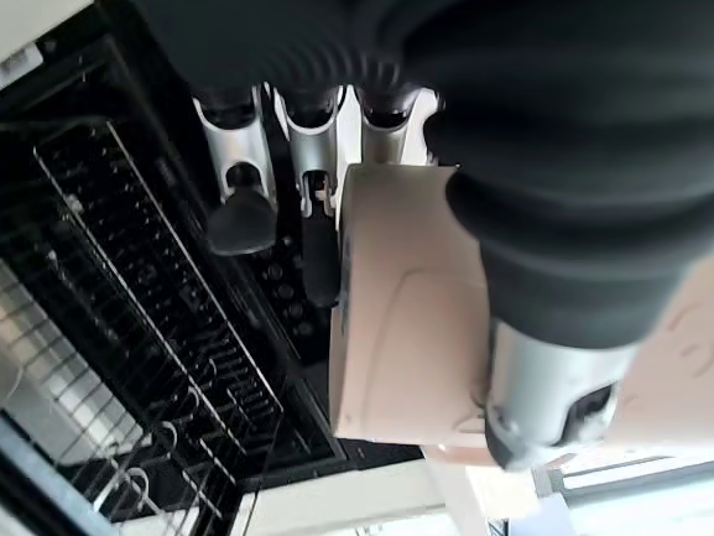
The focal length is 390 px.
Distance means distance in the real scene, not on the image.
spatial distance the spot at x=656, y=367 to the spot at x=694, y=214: 6 centimeters
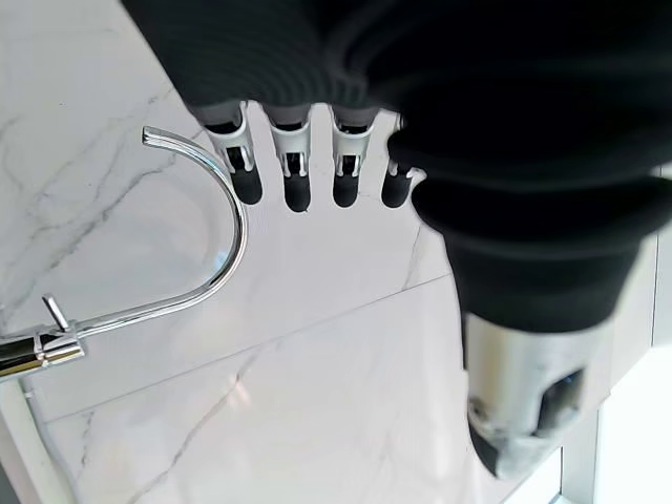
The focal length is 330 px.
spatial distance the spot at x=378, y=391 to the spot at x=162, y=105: 66 centimeters
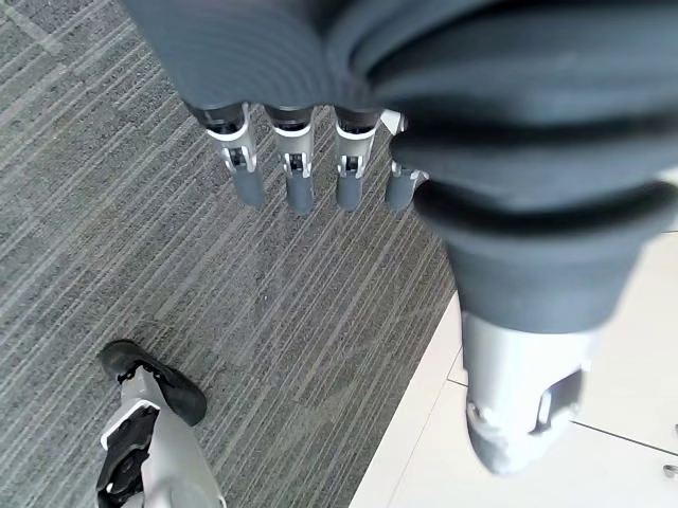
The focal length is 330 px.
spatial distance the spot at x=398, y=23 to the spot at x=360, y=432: 81 centimeters
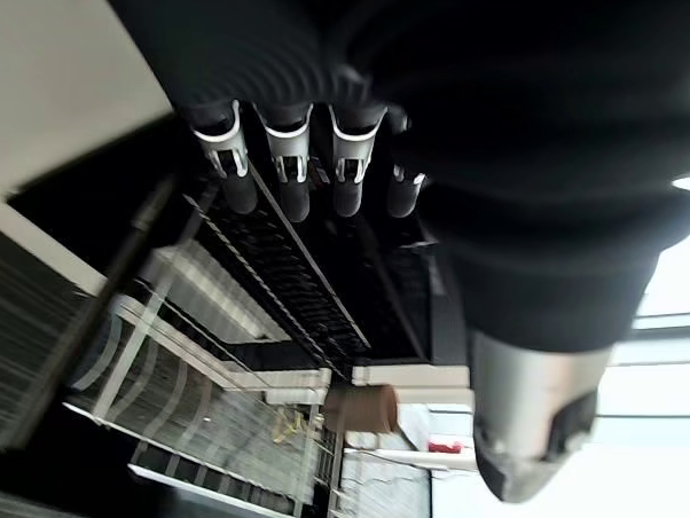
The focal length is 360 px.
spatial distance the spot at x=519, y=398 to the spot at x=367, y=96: 12 centimeters
